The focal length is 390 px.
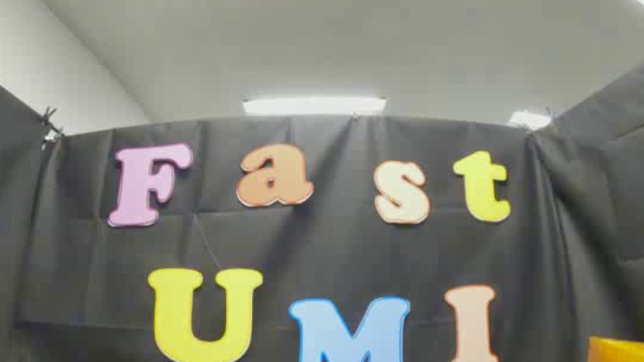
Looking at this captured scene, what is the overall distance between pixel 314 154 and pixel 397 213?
0.370 metres

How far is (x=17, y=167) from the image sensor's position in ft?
3.517

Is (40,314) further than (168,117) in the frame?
No

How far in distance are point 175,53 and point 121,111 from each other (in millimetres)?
735

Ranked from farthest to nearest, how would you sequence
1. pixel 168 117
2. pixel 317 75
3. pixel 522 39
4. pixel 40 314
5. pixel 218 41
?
pixel 168 117, pixel 317 75, pixel 218 41, pixel 522 39, pixel 40 314

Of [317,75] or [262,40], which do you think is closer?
[262,40]

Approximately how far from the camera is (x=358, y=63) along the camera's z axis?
2840 mm

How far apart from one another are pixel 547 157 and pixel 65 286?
73.51 inches

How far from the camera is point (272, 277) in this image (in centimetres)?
111.7

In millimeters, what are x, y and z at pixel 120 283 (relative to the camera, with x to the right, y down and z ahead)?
(-641, 347, 1034)

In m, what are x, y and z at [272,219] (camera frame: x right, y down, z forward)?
(-0.159, 0.141, 1.216)

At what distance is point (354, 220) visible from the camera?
4.065 feet

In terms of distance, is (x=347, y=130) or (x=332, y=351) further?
(x=347, y=130)

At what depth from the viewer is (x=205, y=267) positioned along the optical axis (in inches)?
43.54

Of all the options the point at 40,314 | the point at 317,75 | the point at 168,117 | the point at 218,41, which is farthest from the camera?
the point at 168,117

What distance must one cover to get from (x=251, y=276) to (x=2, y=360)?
2.934ft

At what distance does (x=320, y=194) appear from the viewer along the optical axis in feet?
4.187

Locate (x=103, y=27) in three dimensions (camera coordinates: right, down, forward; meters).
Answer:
(-1.507, -1.441, 2.302)

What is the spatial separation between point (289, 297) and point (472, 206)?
2.474 ft

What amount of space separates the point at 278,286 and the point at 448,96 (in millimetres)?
2627

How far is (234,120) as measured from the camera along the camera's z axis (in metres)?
1.428

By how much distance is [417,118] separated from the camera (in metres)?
1.501

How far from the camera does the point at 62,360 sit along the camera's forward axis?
846 mm
